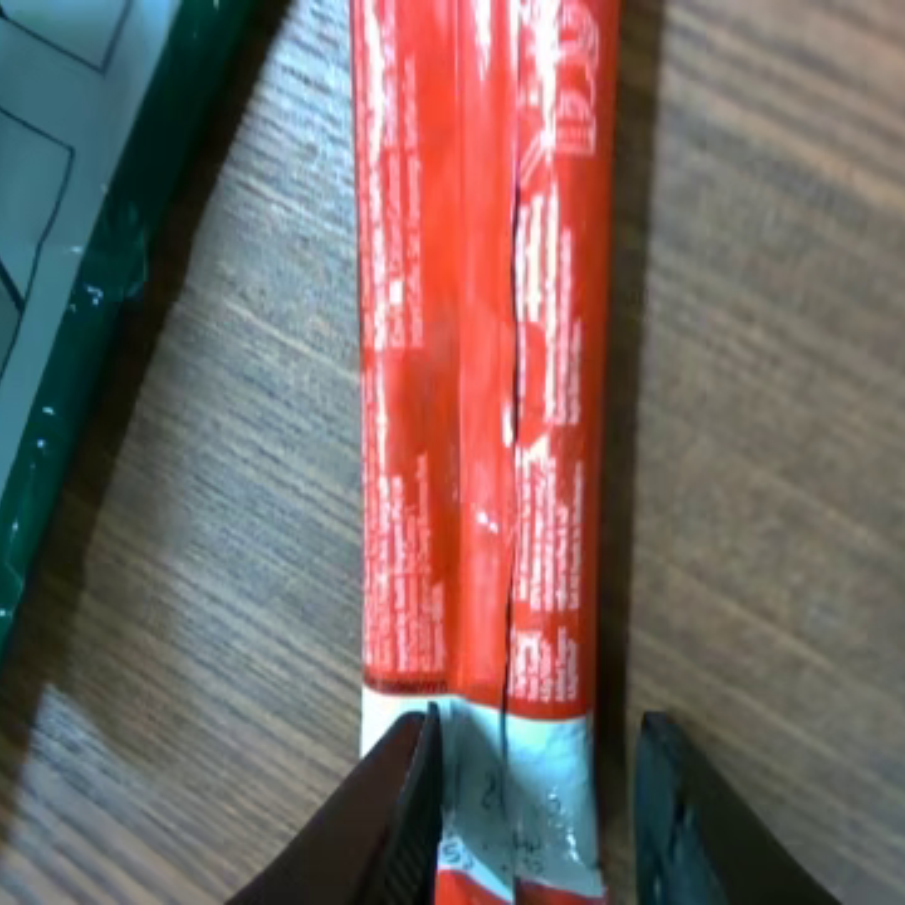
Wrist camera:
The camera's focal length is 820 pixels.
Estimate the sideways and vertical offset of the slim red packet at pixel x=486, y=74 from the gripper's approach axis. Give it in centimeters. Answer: Shift 0.5 centimeters left and 7.2 centimeters up.
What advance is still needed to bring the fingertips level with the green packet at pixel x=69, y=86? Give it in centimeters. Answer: Close to 3.0 centimeters.
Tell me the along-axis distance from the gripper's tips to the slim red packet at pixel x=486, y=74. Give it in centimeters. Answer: 2.4 centimeters.
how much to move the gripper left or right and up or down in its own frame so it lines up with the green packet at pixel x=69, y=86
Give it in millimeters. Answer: The gripper should go 54 millimeters left and 71 millimeters up.
